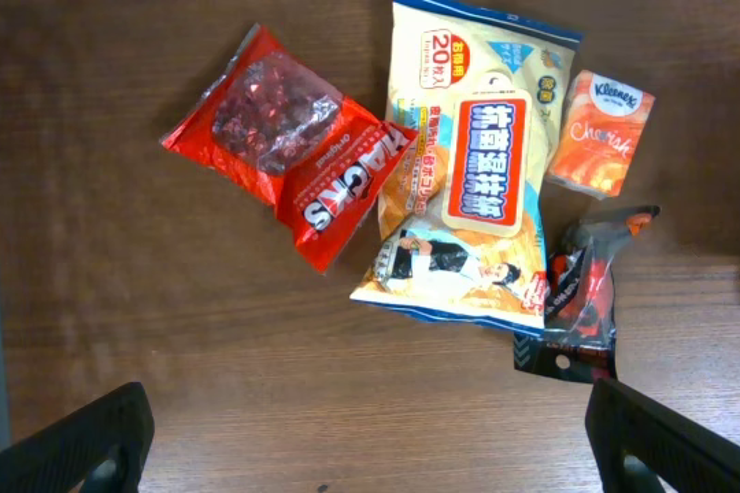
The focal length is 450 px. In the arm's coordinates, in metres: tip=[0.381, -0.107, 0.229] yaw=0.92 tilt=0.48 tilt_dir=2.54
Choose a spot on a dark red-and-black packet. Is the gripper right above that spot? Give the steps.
Dark red-and-black packet: at (578, 296)
Going straight down, the gripper lands at: (377, 306)
Offset right in the image ≈ 0.134 m
Offset up in the image ≈ 0.007 m
Image right, in the arm's axes = (cos(yaw), sin(yaw)) = (cos(0.92), sin(0.92)) = (0.606, 0.796)
Image up, in the arm's axes = (-sin(yaw), cos(yaw)) = (-0.796, 0.606)
Move = offset right × image right + offset up × image up = 0.134 × (0.606, 0.796) + 0.007 × (-0.796, 0.606) = (0.076, 0.111) m
New position = tip + move = (0.381, -0.107) + (0.076, 0.111) = (0.457, 0.004) m
Distance to move = √(0.076² + 0.111²) = 0.135 m
Lined up (within 0.02 m)? 0.135 ≥ 0.02, so no
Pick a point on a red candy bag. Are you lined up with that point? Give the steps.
Red candy bag: at (292, 144)
Going straight down, the gripper lands at: (377, 306)
Offset right in the image ≈ -0.058 m
Offset up in the image ≈ 0.109 m
Image right, in the arm's axes = (cos(yaw), sin(yaw)) = (cos(0.92), sin(0.92)) = (0.606, 0.796)
Image up, in the arm's axes = (-sin(yaw), cos(yaw)) = (-0.796, 0.606)
Move = offset right × image right + offset up × image up = -0.058 × (0.606, 0.796) + 0.109 × (-0.796, 0.606) = (-0.122, 0.020) m
New position = tip + move = (0.381, -0.107) + (-0.122, 0.020) = (0.259, -0.087) m
Distance to move = √((-0.122)² + 0.020²) = 0.124 m
Lined up (within 0.02 m)? 0.124 ≥ 0.02, so no
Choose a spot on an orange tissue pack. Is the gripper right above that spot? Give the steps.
Orange tissue pack: at (599, 129)
Going straight down, the gripper lands at: (377, 306)
Offset right in the image ≈ 0.150 m
Offset up in the image ≈ 0.120 m
Image right, in the arm's axes = (cos(yaw), sin(yaw)) = (cos(0.92), sin(0.92)) = (0.606, 0.796)
Image up, in the arm's axes = (-sin(yaw), cos(yaw)) = (-0.796, 0.606)
Move = offset right × image right + offset up × image up = 0.150 × (0.606, 0.796) + 0.120 × (-0.796, 0.606) = (-0.005, 0.192) m
New position = tip + move = (0.381, -0.107) + (-0.005, 0.192) = (0.376, 0.085) m
Distance to move = √((-0.005)² + 0.192²) = 0.192 m
Lined up (within 0.02 m)? 0.192 ≥ 0.02, so no
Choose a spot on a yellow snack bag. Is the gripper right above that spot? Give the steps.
Yellow snack bag: at (472, 178)
Going straight down, the gripper lands at: (377, 306)
Offset right in the image ≈ 0.061 m
Offset up in the image ≈ 0.084 m
Image right, in the arm's axes = (cos(yaw), sin(yaw)) = (cos(0.92), sin(0.92)) = (0.606, 0.796)
Image up, in the arm's axes = (-sin(yaw), cos(yaw)) = (-0.796, 0.606)
Move = offset right × image right + offset up × image up = 0.061 × (0.606, 0.796) + 0.084 × (-0.796, 0.606) = (-0.030, 0.099) m
New position = tip + move = (0.381, -0.107) + (-0.030, 0.099) = (0.351, -0.008) m
Distance to move = √((-0.030)² + 0.099²) = 0.103 m
Lined up (within 0.02 m)? 0.103 ≥ 0.02, so no
